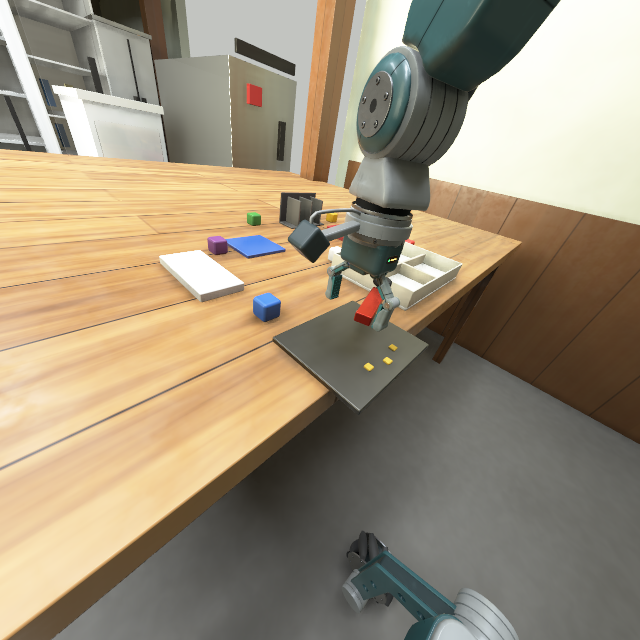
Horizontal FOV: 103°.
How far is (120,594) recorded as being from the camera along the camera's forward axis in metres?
0.612

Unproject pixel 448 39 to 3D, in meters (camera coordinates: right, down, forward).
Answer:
(0.077, -0.169, 0.152)

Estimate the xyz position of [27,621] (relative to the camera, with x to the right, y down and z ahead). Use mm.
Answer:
(-145, 149, 124)

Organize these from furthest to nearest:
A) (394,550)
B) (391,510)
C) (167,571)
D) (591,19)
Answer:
(591,19) → (391,510) → (394,550) → (167,571)

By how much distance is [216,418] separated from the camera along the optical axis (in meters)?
0.225

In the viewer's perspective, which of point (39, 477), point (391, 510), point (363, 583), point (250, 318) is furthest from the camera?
point (391, 510)

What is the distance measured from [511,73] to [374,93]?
1.594 metres

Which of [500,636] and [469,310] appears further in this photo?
[469,310]

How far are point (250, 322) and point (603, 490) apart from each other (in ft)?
5.214

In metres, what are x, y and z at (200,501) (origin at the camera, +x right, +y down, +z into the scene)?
(-0.089, 0.136, 0.188)

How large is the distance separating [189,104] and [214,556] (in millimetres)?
2694

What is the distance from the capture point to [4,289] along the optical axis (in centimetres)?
32.0

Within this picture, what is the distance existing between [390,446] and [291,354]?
939 mm

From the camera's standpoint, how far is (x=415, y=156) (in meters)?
0.213

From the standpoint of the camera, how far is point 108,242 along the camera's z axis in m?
0.473

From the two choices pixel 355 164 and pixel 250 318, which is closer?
pixel 250 318

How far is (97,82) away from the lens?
2.256 metres

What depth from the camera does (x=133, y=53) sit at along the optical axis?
7.701ft

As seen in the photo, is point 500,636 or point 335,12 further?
point 335,12

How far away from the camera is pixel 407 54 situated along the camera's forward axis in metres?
0.175

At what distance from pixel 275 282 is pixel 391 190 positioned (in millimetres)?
279

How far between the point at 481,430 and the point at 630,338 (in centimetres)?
80.6

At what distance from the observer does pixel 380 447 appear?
1026 mm
